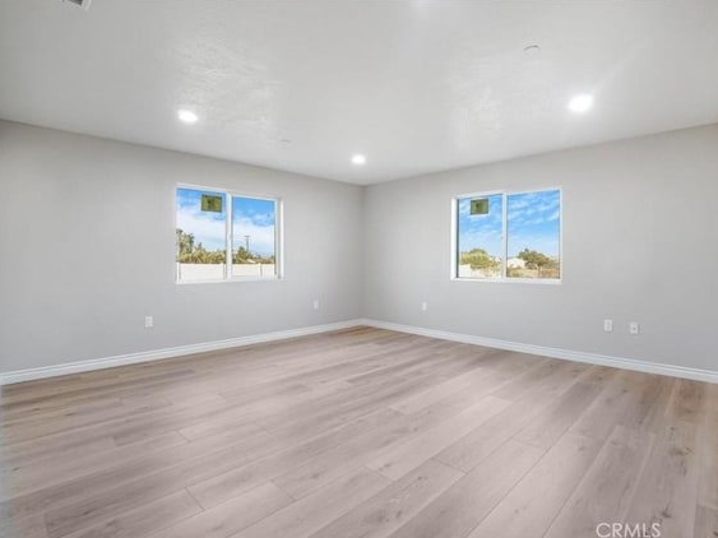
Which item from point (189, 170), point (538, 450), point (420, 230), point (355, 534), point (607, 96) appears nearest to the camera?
point (355, 534)

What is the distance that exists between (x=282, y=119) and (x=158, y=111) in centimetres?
104

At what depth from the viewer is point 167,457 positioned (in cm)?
226

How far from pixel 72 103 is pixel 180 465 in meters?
2.97

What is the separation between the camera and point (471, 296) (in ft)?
17.0

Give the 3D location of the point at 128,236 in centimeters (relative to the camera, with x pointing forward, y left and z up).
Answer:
(421, 251, 35)

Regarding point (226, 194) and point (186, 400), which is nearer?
point (186, 400)

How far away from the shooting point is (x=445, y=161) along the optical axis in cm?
492

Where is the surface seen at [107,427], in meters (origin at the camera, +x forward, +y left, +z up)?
(2.66, 1.73, -1.09)

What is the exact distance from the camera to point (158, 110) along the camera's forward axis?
3290 mm

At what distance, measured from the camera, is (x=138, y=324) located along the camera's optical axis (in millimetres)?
4272

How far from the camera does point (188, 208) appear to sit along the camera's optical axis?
15.6ft

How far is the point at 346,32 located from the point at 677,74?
7.46ft

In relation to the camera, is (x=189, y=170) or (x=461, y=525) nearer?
(x=461, y=525)

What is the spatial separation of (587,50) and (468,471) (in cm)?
256

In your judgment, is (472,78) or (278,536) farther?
(472,78)

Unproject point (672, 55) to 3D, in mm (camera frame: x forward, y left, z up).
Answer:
(2294, -1935, 1316)

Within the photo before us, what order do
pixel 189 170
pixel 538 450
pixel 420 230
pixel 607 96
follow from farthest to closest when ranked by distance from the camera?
pixel 420 230 > pixel 189 170 > pixel 607 96 > pixel 538 450

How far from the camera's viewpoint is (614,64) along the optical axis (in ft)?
7.93

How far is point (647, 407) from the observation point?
2909 mm

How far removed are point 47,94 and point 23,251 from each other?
1.53m

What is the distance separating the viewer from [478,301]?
5.10 m

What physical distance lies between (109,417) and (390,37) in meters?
3.22
